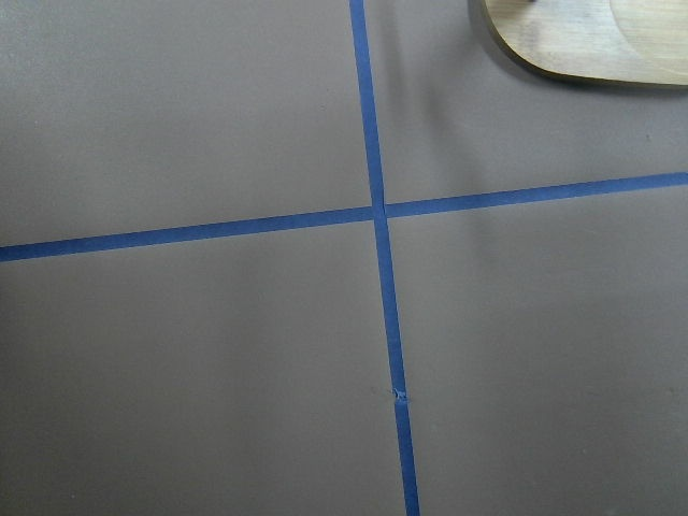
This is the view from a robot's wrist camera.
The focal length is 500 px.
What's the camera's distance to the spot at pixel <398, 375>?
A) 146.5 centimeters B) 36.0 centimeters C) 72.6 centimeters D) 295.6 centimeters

B

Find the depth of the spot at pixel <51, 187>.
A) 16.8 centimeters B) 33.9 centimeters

B

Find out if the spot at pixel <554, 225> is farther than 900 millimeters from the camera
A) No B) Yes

A

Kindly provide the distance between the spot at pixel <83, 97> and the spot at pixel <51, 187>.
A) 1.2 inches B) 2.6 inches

B

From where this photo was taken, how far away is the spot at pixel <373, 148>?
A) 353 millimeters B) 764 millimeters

A

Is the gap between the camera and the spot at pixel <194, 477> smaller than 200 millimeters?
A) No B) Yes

A

